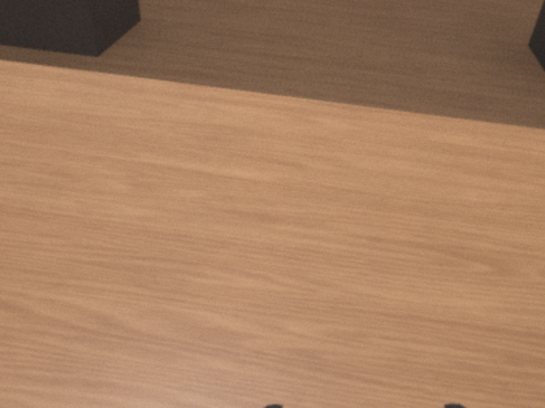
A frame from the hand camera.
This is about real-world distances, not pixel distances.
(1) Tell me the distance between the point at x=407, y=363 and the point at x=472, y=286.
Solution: 5.9 cm
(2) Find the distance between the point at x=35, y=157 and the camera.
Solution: 30.5 cm
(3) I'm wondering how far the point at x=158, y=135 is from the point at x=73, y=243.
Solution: 10.5 cm
